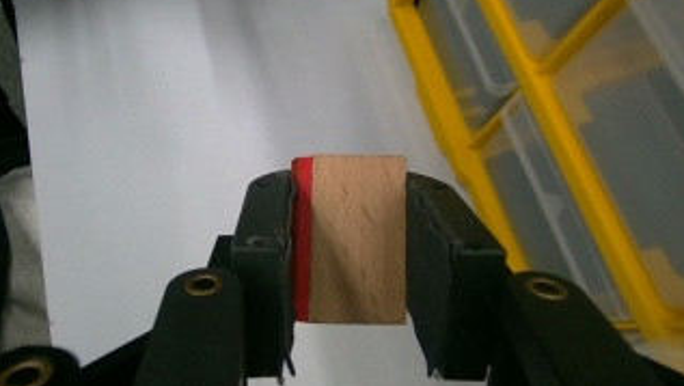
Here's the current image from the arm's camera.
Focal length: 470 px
- what depth is the wooden block near 359,238 at
Report lengths in meters.
- 0.081 m
- How far does the camera sit from the spot at pixel 290,201, in meters?
- 0.081 m
- In this picture, how far from the camera is the spot at pixel 3,119, in meters?
- 0.510 m
- How far from the camera would you say the spot at pixel 193,93 is, in meters?
- 0.344 m
- Not the pixel distance, the real one: how far is the spot at pixel 551,190 from the wooden block near 359,238, in meters?
- 0.188 m
- Which is closer to where the photo was taken from, the spot at pixel 659,350 or the spot at pixel 152,229?
- The spot at pixel 659,350
